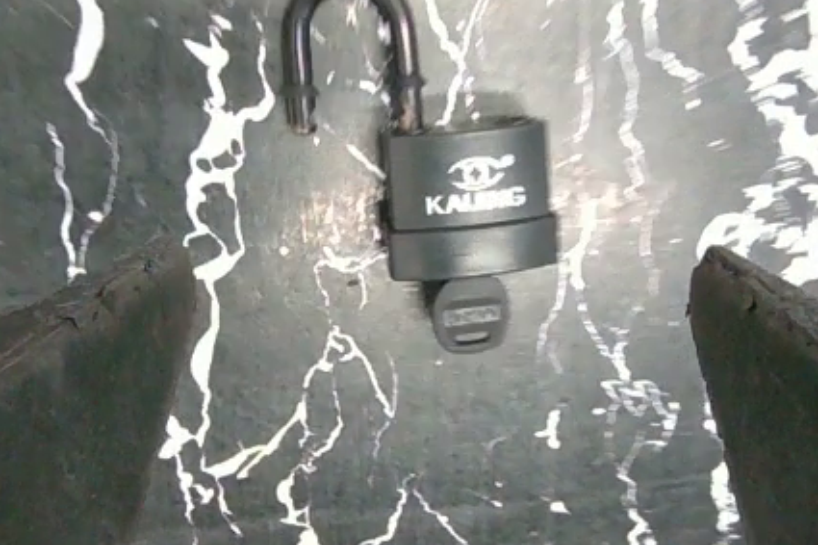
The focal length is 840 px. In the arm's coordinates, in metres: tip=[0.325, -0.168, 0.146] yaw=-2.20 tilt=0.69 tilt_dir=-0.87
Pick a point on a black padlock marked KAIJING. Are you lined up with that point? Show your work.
Black padlock marked KAIJING: pixel (470, 222)
Spot straight below the gripper: (364, 131)
Error right in the image: about 0.031 m
Error up in the image: about -0.026 m
Image right, in the arm's axes = (cos(yaw), sin(yaw)) = (cos(-2.20), sin(-2.20)) = (-0.589, -0.808)
Image up, in the arm's axes = (-sin(yaw), cos(yaw)) = (0.808, -0.589)
Move = error right * image right + error up * image up = 0.031 * (-0.589, -0.808) + (-0.026) * (0.808, -0.589) = (-0.039, -0.010) m
Goal = tip + move = (0.325, -0.168) + (-0.039, -0.010) = (0.286, -0.178) m
Distance to move = sqrt((-0.039)^2 + (-0.010)^2) = 0.040 m
Lined up (within 0.02 m)? 0.040 >= 0.02, so no
